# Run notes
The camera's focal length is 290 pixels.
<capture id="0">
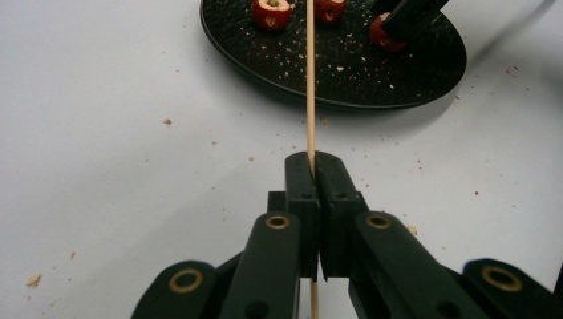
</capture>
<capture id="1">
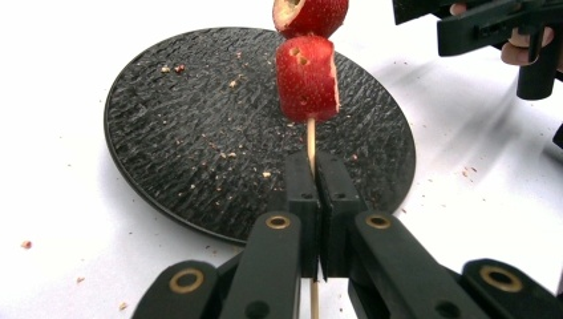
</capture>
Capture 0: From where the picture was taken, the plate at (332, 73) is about 20.3 cm away.
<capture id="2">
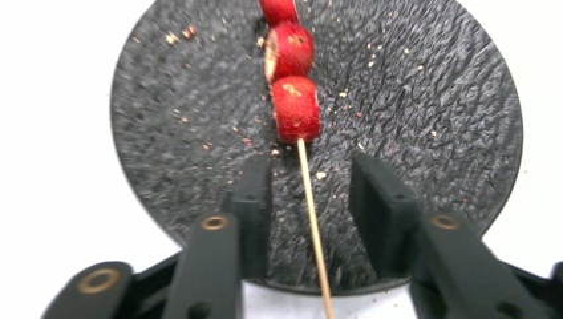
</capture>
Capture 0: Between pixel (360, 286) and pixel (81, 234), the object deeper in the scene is pixel (81, 234).
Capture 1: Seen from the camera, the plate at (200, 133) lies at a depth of 18.7 cm.
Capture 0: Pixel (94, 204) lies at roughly 13.8 cm from the camera.
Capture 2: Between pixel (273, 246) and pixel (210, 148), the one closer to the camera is pixel (273, 246).
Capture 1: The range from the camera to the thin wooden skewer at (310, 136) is 10.1 cm.
